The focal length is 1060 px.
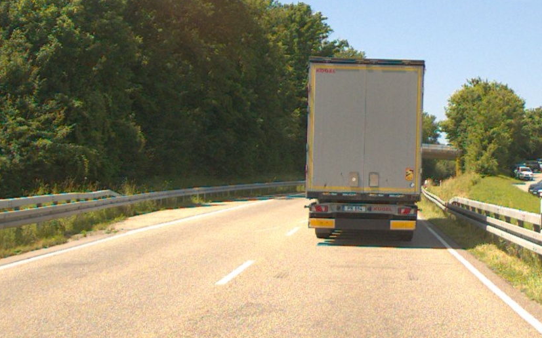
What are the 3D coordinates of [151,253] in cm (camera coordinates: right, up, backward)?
(-238, -164, -2165)

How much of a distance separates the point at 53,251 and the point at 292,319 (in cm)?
1153

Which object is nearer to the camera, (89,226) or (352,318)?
(352,318)

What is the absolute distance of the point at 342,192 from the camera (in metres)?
22.7

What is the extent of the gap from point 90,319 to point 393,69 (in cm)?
1241

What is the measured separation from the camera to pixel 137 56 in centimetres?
5340

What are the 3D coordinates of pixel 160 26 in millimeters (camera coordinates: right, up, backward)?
(-6506, 8077, -63915)

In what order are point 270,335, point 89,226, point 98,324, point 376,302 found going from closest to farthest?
point 270,335, point 98,324, point 376,302, point 89,226

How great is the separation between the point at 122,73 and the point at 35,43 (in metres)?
7.60

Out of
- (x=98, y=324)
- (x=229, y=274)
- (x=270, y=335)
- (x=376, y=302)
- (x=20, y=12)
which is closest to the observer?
(x=270, y=335)

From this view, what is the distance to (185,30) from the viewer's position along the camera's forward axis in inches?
2690

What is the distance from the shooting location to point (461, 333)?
10.9 meters

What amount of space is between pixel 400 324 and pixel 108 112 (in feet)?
135

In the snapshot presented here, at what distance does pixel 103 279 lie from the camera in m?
16.7

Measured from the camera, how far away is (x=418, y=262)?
20.1m

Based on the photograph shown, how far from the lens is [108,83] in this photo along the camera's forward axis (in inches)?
2035

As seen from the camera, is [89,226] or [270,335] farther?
[89,226]

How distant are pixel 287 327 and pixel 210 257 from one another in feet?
31.9

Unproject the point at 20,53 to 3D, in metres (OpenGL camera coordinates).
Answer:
(-10.25, 4.53, -44.85)

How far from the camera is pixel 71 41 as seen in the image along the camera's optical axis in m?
45.8

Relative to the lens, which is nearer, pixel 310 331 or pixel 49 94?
pixel 310 331

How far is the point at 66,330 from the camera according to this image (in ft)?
36.4

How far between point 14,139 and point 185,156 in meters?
20.4
